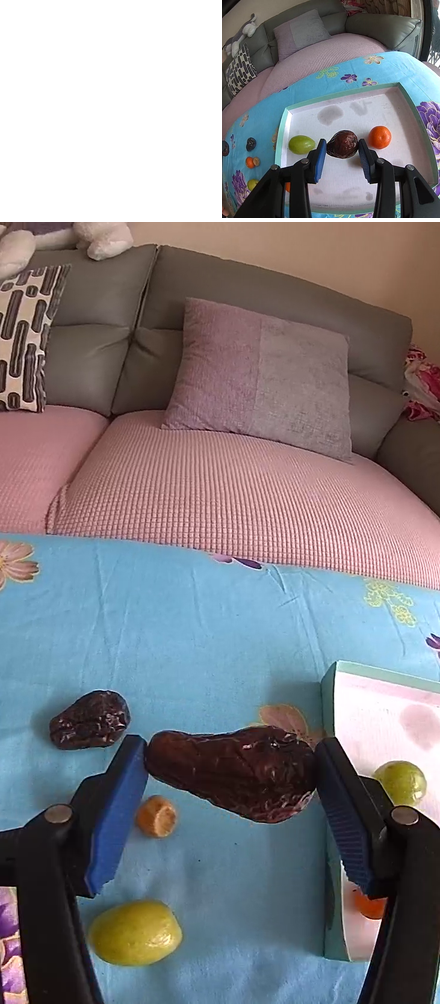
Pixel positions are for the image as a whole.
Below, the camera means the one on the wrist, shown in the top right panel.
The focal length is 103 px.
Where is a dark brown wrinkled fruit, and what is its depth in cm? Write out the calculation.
Location: (343, 144)
Endpoints: (342, 130), (342, 159)
Size in pixels = 159 − 130 = 29 px
Physical size ≈ 3.2 cm
Depth = focal length × physical size ÷ size in pixels = 103 × 3.2 ÷ 29 = 11.4 cm
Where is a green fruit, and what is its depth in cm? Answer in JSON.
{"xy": [301, 145], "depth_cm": 17.3}
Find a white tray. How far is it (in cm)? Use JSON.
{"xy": [392, 109], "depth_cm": 20.7}
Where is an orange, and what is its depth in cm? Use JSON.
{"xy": [380, 137], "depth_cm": 15.1}
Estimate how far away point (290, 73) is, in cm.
40.8
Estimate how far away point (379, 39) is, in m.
0.42
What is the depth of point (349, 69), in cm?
31.8
